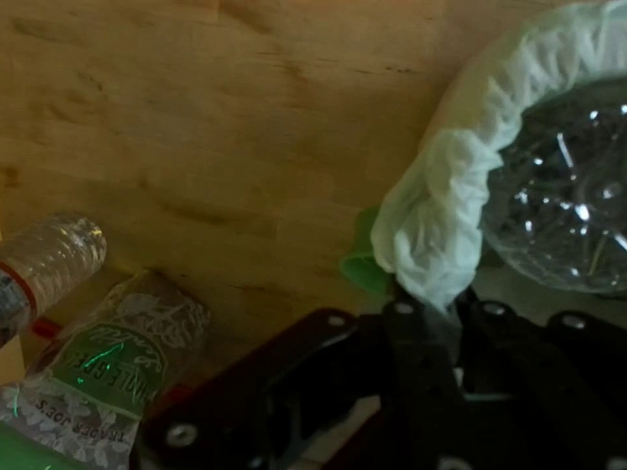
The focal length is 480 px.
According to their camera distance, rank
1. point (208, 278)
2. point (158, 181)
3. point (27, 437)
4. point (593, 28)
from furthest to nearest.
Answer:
1. point (208, 278)
2. point (158, 181)
3. point (27, 437)
4. point (593, 28)

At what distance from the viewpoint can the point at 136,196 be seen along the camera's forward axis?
0.417 meters

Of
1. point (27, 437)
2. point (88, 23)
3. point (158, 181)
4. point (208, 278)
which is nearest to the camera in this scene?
point (27, 437)

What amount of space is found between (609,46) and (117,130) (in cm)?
36.0

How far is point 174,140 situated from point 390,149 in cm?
17.2

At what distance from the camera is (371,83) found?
1.115ft

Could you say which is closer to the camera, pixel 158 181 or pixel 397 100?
pixel 397 100

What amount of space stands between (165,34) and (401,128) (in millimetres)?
184

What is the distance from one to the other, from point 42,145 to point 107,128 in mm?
65

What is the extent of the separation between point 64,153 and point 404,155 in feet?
0.926

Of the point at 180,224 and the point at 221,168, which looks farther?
the point at 180,224

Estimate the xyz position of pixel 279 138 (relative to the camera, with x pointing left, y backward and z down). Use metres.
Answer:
(0.026, -0.370, -0.075)

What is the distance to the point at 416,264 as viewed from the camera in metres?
0.135

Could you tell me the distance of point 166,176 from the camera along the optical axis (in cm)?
40.3

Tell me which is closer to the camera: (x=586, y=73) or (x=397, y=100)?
(x=586, y=73)

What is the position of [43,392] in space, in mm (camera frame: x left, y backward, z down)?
(172, -312, 101)

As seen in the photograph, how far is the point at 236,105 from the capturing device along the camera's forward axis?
1.199 ft

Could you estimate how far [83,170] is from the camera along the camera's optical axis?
1.362ft

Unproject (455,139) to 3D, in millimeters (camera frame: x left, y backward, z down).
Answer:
(-38, -128, -26)

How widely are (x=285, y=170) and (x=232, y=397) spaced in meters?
0.300

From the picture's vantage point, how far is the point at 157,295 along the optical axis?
0.417 metres

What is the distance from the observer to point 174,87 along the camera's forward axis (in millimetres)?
368

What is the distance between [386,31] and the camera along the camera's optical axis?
0.324m
